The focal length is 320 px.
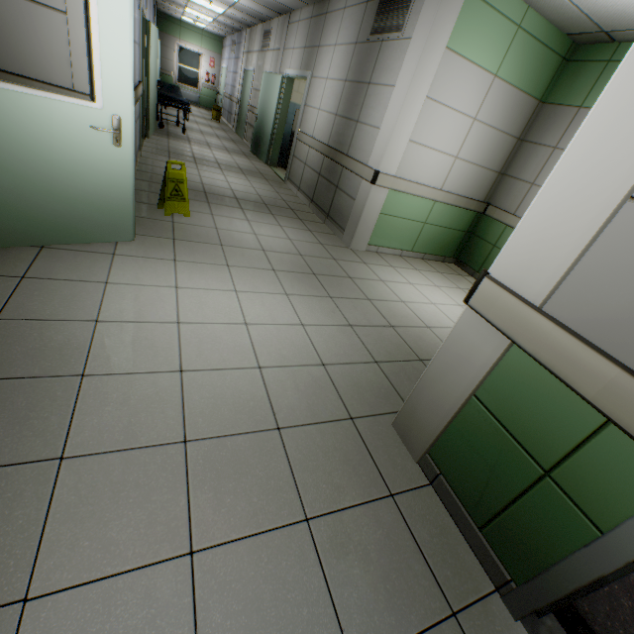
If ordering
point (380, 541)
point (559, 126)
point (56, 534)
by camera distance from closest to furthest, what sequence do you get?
point (56, 534)
point (380, 541)
point (559, 126)

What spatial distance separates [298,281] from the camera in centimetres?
346

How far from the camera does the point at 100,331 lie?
205 cm

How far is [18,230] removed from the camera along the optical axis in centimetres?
242

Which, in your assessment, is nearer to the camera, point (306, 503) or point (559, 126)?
point (306, 503)

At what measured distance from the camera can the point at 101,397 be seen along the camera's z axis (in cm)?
167

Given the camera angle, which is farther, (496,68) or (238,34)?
(238,34)

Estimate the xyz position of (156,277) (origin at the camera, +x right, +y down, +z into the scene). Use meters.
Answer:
(-1.39, -0.34, 2.73)

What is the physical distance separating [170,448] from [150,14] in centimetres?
1146

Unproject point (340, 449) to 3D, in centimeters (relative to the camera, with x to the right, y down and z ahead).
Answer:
(14, 77, 184)

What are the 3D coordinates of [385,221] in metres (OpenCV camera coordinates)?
(1.06, -1.47, 4.87)

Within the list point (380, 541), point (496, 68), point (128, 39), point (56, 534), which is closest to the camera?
point (56, 534)

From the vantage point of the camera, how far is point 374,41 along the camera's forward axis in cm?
447

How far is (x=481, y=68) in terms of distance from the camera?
401 centimetres

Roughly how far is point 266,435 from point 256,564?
60cm

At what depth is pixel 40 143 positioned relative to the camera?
2240 millimetres

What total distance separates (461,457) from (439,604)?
0.63 m

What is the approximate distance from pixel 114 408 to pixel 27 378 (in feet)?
1.55

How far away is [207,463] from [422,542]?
3.66 ft

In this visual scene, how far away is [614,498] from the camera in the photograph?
111 centimetres

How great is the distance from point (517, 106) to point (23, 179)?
579cm

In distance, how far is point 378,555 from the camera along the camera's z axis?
1436mm

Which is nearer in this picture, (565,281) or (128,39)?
(565,281)
